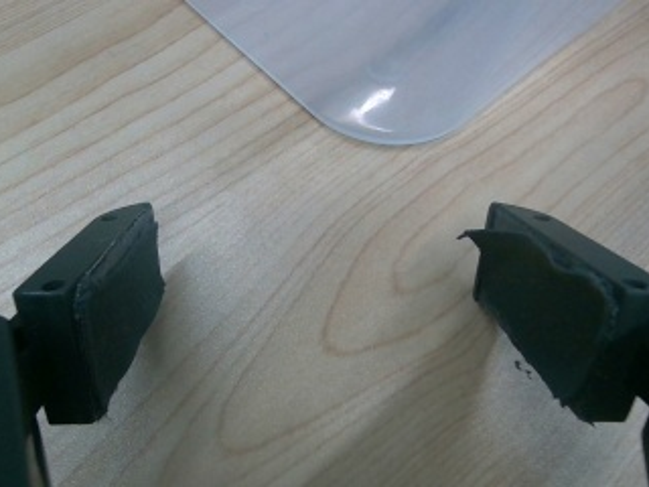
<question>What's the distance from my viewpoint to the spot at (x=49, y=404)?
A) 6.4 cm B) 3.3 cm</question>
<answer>A) 6.4 cm</answer>
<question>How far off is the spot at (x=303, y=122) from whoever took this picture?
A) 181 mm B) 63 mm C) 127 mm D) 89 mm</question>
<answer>C) 127 mm</answer>
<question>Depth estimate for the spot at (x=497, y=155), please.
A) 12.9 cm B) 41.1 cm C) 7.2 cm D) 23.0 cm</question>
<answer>A) 12.9 cm</answer>
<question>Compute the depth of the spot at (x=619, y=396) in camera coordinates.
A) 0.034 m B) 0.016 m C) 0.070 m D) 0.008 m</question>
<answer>C) 0.070 m</answer>
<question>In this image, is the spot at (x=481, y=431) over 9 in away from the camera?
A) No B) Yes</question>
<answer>A) No</answer>
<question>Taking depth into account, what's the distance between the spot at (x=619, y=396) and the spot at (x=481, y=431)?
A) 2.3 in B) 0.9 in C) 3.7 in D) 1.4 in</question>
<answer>D) 1.4 in</answer>
